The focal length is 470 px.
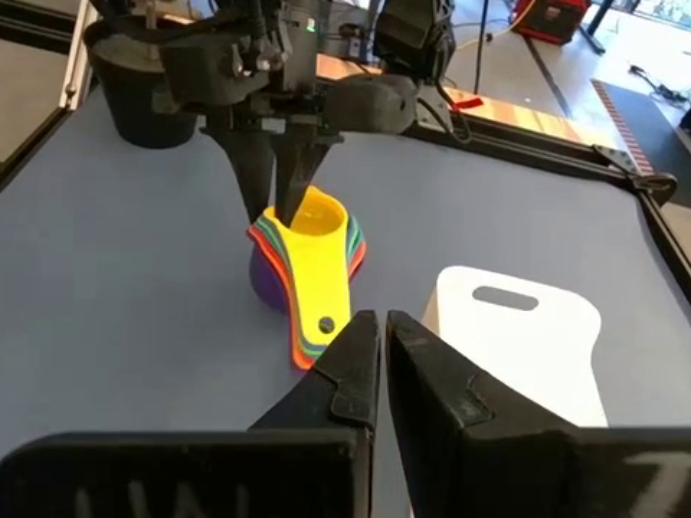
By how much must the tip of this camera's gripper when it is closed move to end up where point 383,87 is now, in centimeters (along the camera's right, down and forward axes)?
(1.2, -11.8, 16.1)

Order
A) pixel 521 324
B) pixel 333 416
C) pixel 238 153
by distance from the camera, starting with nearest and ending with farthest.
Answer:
pixel 333 416
pixel 238 153
pixel 521 324

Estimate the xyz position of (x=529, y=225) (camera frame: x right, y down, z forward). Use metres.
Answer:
(0.222, -0.041, 0.572)

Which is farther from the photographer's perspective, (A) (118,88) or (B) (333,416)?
(A) (118,88)

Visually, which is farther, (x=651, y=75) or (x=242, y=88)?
(x=651, y=75)

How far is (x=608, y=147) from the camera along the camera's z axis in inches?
29.36

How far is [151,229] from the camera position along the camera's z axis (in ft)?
1.407

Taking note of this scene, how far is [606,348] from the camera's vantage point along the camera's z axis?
458 millimetres

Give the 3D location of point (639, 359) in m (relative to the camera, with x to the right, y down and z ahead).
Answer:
(0.288, 0.098, 0.459)

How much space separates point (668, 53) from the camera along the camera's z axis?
4371 mm

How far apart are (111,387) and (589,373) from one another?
0.346m

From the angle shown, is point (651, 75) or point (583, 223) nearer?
point (583, 223)

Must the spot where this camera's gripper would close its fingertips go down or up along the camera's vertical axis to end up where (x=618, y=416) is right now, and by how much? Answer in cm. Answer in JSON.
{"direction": "down", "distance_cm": 11.7}

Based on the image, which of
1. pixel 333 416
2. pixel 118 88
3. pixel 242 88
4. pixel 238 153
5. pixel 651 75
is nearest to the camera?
pixel 333 416

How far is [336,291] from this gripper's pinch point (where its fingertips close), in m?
0.183

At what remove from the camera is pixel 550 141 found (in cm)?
72.2

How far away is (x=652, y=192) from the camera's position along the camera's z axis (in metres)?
0.691

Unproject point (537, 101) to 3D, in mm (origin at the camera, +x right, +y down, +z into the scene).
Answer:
(1343, -1102, 3299)

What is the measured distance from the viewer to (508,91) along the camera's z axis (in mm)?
3282

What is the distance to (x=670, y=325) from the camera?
50.5 centimetres

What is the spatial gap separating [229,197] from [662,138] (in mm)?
3863

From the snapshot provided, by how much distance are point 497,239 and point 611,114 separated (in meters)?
3.600

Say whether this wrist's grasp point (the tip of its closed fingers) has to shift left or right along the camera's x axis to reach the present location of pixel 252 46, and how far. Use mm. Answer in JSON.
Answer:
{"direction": "left", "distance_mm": 60}

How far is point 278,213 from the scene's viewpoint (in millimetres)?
332

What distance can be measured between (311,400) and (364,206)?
0.464 metres

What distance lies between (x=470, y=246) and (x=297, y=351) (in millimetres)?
297

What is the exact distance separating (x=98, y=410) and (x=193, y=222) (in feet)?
0.639
